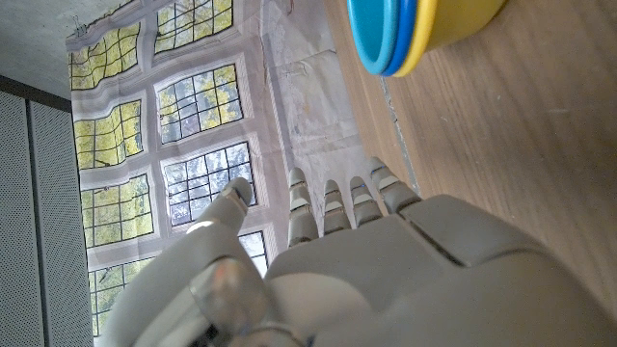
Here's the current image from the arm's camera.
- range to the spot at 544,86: 0.09 m.
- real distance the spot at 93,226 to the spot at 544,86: 0.94 m.
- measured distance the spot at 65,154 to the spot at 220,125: 1.17 m.
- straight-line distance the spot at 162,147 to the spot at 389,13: 0.72 m.
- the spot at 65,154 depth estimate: 1.15 m.
